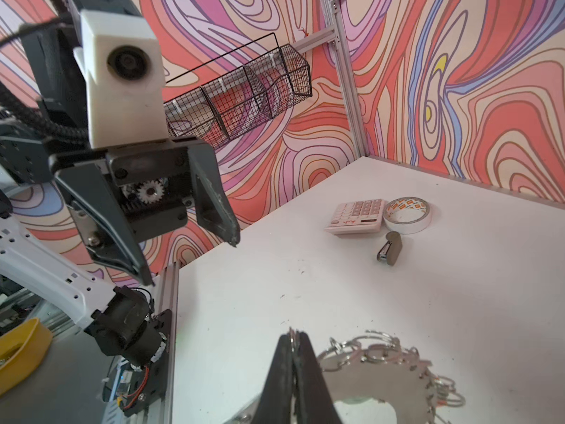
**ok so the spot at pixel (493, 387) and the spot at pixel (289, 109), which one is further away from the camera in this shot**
the spot at pixel (289, 109)

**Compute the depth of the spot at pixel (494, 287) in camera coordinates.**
13.1in

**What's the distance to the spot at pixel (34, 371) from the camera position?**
23.7in

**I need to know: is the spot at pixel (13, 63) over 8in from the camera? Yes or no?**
yes

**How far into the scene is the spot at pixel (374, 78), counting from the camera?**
26.8in

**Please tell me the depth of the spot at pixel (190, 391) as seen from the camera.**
15.7in

